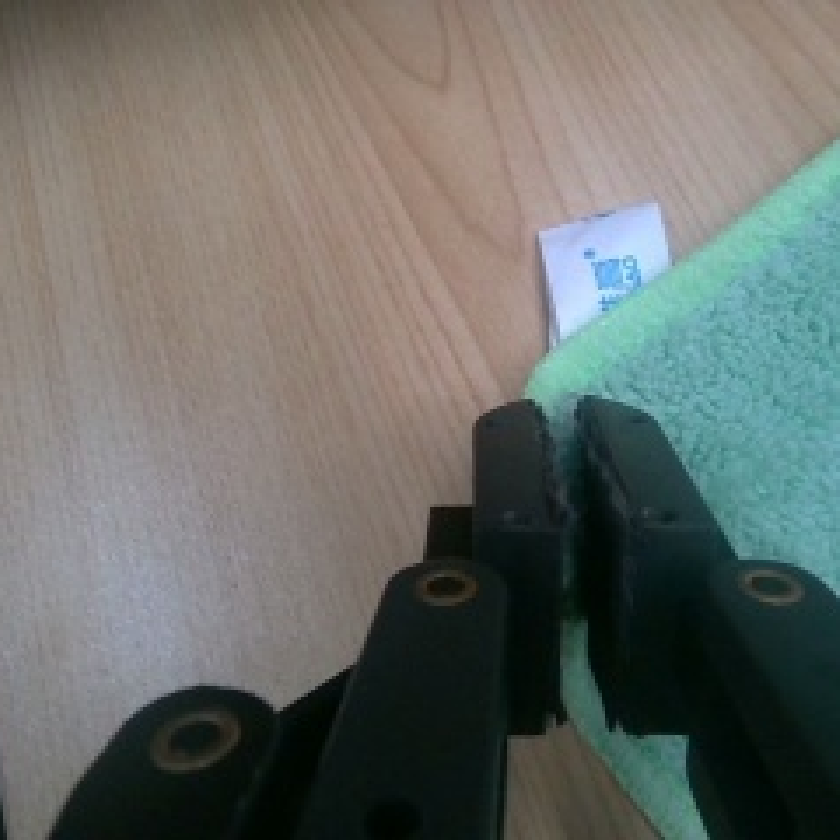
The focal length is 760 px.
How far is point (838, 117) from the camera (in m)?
0.14
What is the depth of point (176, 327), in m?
0.13
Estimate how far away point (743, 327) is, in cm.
10.3
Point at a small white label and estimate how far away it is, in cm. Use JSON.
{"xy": [603, 253], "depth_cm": 13.0}
